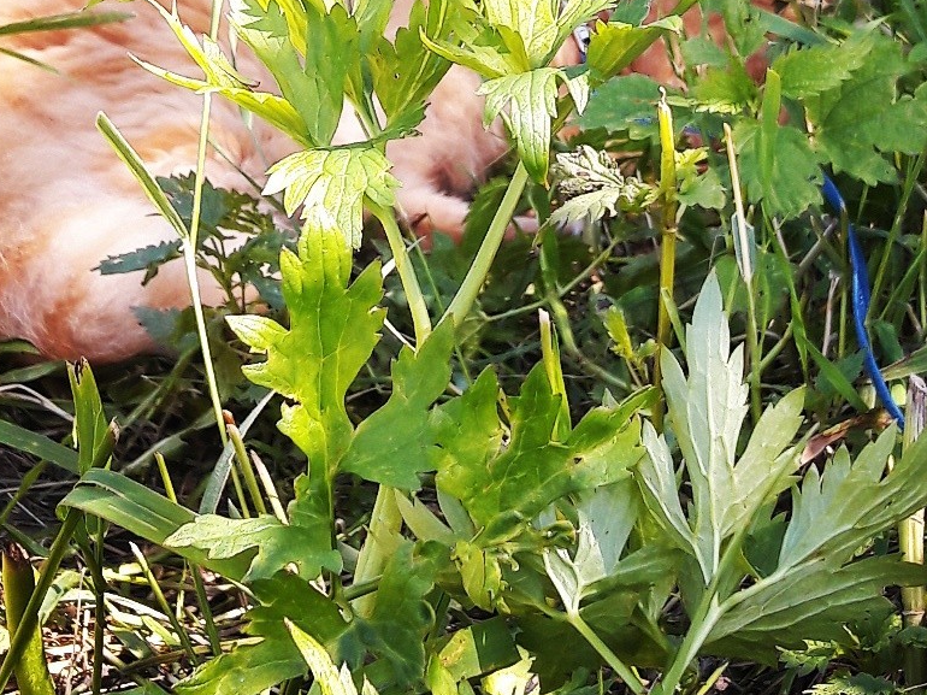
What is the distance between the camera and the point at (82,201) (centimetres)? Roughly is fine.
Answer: 83
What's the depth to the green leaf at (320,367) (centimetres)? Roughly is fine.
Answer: 56
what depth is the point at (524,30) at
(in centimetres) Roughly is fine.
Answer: 56
